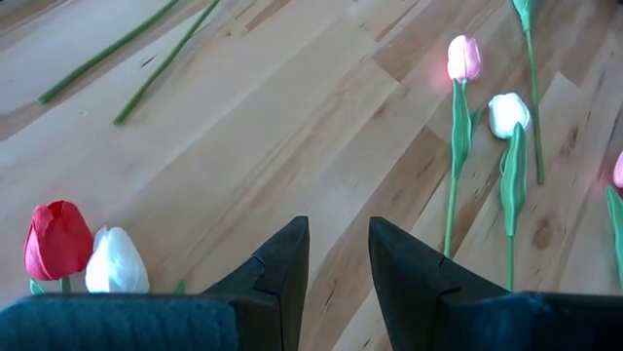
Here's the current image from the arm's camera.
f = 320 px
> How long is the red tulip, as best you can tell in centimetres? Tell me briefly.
4.6 centimeters end to end.
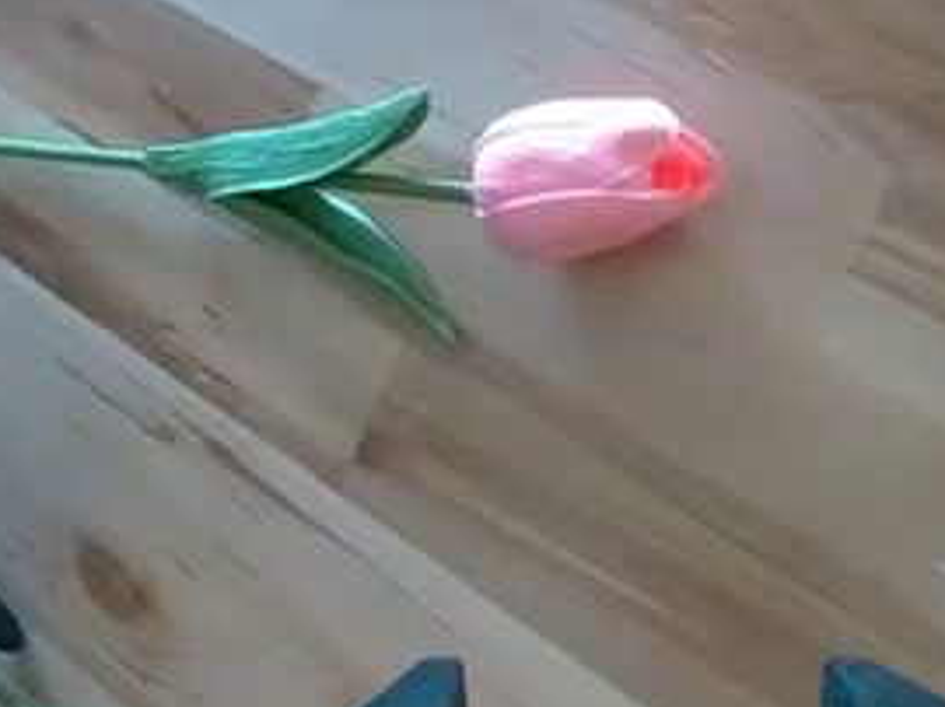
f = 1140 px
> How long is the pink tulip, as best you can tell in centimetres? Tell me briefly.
5.1 centimeters end to end.
